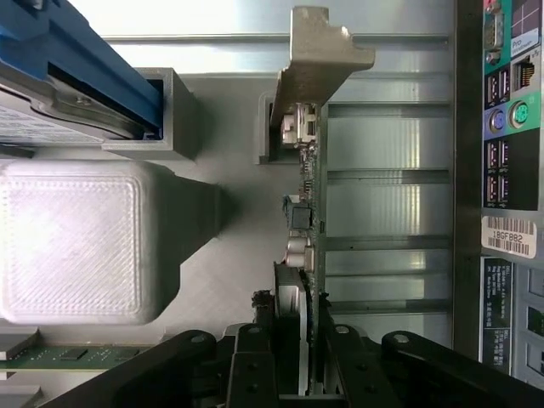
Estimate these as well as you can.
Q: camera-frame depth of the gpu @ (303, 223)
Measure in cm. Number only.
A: 13.3
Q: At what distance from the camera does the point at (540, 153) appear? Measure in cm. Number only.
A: 14.6
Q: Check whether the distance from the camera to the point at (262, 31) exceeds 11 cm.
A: yes
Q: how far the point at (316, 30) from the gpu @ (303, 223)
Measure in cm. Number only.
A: 7.4
